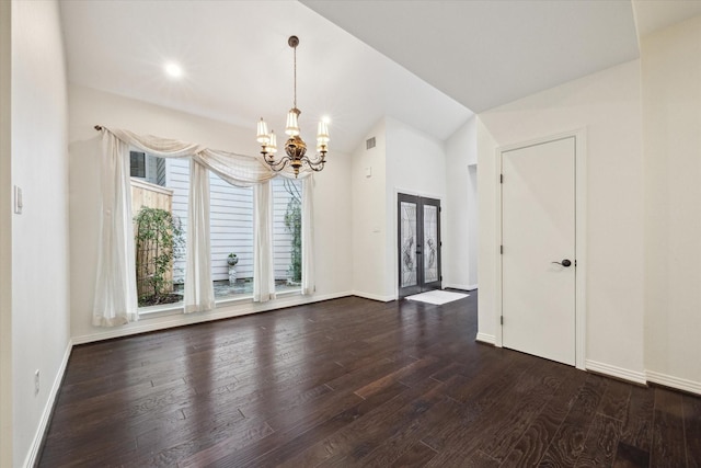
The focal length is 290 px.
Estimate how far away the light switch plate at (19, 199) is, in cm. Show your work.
Endpoints: (18, 186), (18, 214)
Actual size ≈ 13.9 cm
Size in pixels = 214 - 186 = 28 px
Depth = focal length * actual size / size in pixels = 290 * 13.9 / 28 = 144.0 cm
